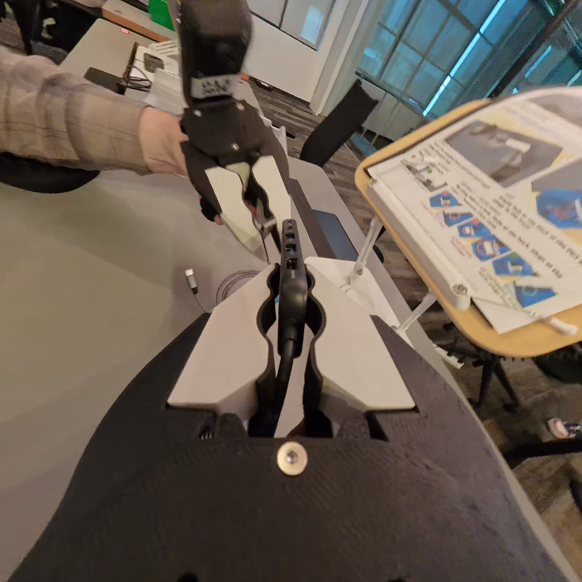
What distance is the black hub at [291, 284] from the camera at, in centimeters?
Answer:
About 9.5 cm.
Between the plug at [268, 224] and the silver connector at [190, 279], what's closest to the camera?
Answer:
The plug.
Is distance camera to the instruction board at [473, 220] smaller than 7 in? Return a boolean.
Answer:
False
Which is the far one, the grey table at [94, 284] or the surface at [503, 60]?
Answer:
The surface at [503, 60].
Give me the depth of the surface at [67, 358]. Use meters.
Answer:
About 0.231 m.
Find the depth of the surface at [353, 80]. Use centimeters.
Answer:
About 436.9 cm.
